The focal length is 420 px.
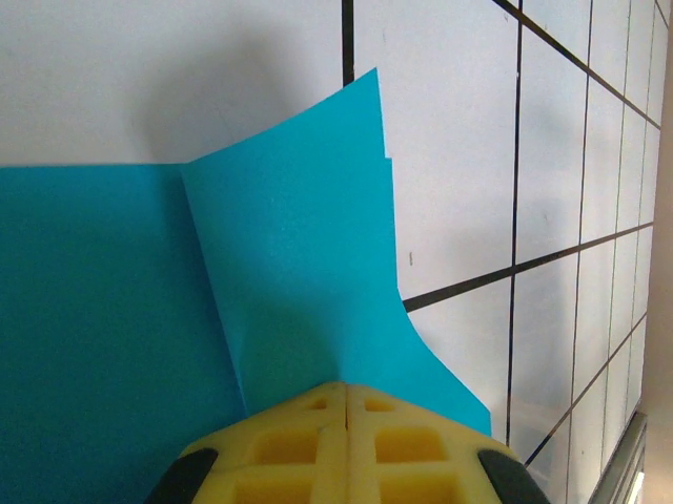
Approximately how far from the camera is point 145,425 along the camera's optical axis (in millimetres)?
67

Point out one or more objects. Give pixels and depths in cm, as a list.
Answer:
- paper (294, 263): 7.7 cm

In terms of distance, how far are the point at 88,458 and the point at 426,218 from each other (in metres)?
0.097

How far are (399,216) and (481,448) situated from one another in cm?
6.3

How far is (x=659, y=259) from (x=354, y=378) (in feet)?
1.778

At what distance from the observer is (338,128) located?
0.075 m

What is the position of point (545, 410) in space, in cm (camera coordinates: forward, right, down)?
(21.9, 11.2, 8.3)

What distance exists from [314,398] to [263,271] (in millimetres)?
28

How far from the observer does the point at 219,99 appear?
0.072 m

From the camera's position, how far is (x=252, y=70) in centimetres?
7.7

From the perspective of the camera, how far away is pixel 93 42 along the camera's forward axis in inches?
2.28

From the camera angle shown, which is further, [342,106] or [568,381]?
[568,381]

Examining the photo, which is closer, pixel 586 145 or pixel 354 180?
pixel 354 180

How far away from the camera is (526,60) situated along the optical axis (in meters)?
0.168

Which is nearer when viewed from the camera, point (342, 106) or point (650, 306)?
point (342, 106)

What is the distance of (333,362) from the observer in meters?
0.092

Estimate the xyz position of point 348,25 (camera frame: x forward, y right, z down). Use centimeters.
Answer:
(9.4, 0.3, -5.2)

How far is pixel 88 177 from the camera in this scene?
5.9 cm
